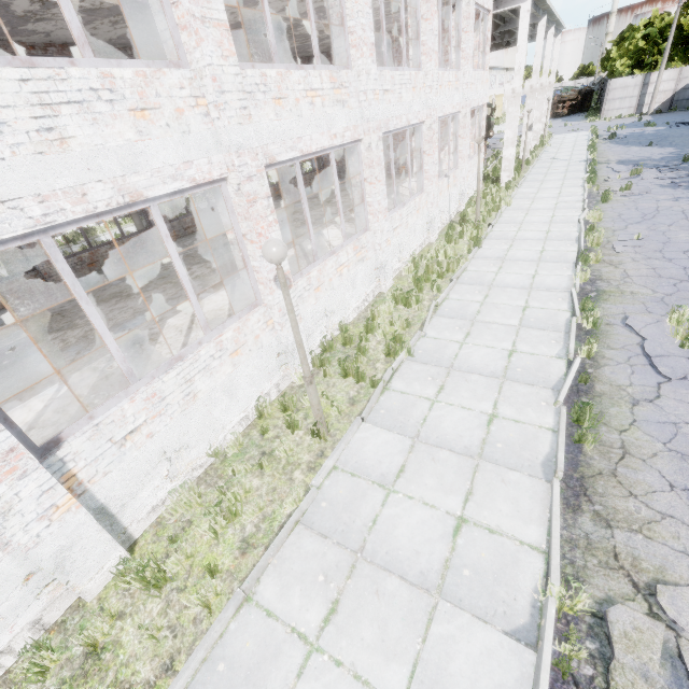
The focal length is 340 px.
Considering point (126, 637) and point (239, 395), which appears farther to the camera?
point (239, 395)

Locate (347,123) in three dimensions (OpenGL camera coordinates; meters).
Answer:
(0.06, 4.92, -7.67)

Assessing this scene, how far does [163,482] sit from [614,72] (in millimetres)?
64997

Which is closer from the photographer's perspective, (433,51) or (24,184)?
(24,184)

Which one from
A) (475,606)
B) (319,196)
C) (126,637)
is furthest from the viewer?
(319,196)

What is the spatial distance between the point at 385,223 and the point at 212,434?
7.12 m

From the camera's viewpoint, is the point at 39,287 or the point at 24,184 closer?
the point at 24,184

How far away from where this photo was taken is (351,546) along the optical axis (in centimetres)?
443

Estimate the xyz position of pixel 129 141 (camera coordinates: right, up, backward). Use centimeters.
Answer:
(-252, 238, -404)

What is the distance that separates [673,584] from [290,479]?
4.69 meters

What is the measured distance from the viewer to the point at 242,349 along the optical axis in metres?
6.12

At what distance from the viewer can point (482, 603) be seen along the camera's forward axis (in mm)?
3729

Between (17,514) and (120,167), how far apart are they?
12.8 ft

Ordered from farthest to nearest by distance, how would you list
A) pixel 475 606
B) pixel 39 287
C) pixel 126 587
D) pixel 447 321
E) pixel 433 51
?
pixel 39 287 → pixel 433 51 → pixel 447 321 → pixel 126 587 → pixel 475 606

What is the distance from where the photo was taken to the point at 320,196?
19.0 m

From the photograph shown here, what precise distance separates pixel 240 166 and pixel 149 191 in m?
1.46

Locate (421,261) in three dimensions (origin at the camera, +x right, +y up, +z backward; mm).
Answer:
(2697, 2923, -12070)

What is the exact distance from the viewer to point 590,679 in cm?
314

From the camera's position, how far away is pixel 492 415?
19.3 ft

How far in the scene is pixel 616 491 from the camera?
4504 mm

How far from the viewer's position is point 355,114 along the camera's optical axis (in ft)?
25.9

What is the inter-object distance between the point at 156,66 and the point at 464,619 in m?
7.31

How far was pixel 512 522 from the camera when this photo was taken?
4.35m
